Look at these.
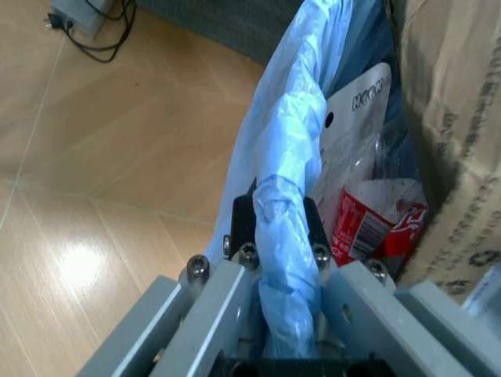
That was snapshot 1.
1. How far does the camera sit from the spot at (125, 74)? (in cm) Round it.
96
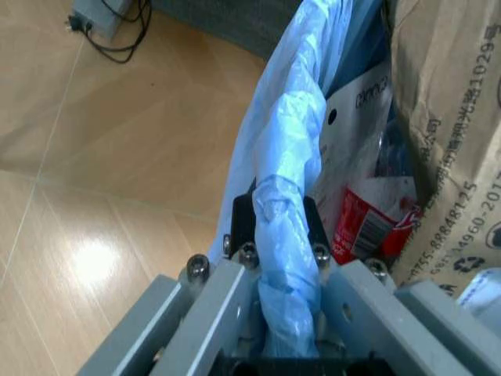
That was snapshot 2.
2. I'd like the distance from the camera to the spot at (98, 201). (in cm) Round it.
83
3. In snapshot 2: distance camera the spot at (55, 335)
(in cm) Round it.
71
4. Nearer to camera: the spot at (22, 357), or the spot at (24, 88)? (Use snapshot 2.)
spot at (22, 357)
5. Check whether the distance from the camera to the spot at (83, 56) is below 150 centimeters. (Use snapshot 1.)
yep
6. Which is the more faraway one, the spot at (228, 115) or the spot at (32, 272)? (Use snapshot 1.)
spot at (228, 115)
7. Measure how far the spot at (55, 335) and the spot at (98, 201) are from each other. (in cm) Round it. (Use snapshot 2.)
31
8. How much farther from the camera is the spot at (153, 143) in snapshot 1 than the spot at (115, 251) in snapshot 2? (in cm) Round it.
12
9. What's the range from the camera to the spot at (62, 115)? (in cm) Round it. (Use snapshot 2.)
86
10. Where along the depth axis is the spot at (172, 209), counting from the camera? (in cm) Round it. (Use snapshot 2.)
89
